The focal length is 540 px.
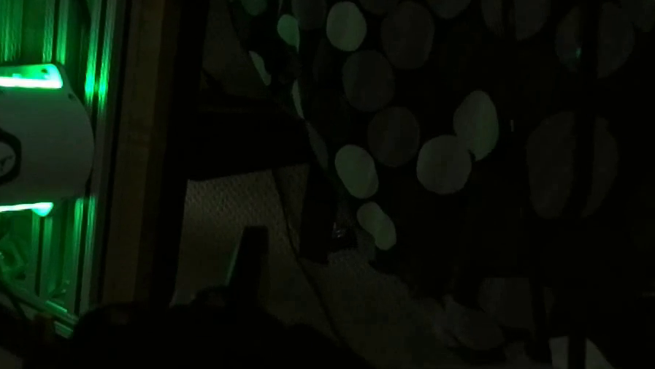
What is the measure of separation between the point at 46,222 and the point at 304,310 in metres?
0.858

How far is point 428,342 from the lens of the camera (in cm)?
128.1

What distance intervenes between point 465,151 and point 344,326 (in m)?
1.001

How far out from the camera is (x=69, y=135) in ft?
1.957

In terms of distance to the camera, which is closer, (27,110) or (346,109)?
(346,109)

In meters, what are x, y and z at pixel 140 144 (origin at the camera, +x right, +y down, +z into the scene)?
(-0.222, -0.048, 0.630)

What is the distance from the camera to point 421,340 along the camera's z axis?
4.226 feet

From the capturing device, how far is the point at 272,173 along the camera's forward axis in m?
1.407

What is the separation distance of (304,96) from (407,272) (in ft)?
0.696

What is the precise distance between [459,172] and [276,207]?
0.981 m

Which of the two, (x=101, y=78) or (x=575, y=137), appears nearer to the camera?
(x=575, y=137)

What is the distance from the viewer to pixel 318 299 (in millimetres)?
1400

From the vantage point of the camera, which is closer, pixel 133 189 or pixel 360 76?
pixel 360 76

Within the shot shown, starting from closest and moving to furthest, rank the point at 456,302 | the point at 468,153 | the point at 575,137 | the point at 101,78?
the point at 575,137 < the point at 468,153 < the point at 456,302 < the point at 101,78

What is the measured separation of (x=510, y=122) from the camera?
43.2 centimetres

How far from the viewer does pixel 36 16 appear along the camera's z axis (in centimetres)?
64.8

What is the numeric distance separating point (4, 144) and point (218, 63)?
91.7 cm

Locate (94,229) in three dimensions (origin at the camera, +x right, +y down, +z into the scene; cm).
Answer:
(-28.4, 5.5, 64.3)

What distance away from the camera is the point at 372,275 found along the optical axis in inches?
52.02

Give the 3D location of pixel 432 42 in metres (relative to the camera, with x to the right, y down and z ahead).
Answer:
(0.088, -0.119, 0.457)

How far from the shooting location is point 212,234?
1529mm

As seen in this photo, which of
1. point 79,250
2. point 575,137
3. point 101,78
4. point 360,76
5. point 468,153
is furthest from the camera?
point 79,250
